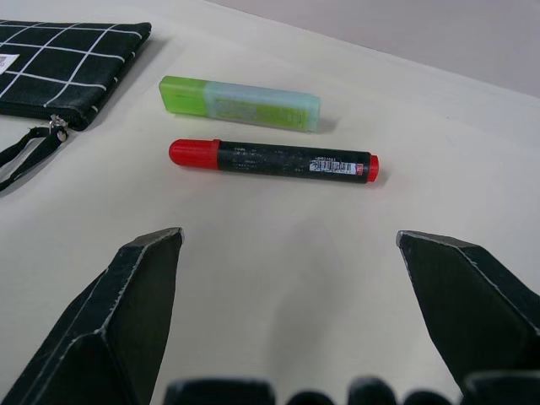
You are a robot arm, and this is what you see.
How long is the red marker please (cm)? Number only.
12.7
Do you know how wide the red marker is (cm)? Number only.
1.7
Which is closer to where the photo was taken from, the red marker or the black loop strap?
red marker
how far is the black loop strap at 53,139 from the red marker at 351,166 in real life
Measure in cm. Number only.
19.9
